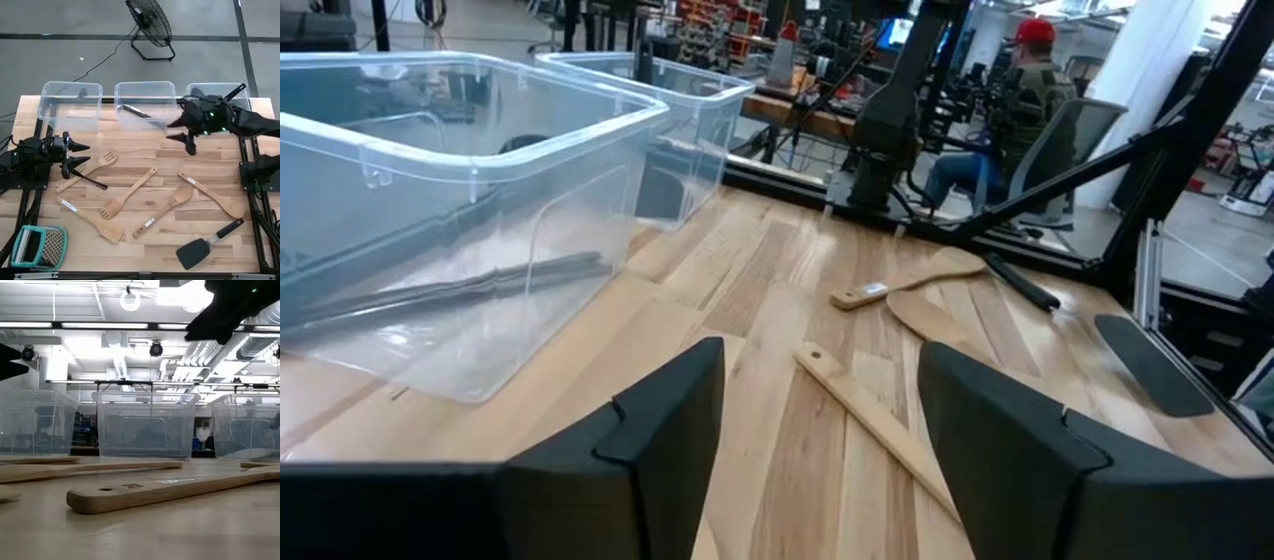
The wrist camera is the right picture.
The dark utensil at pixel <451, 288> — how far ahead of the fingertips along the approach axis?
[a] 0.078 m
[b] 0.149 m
[b] 0.149 m

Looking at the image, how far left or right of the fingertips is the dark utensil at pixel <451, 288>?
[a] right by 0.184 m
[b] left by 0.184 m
[b] left by 0.184 m

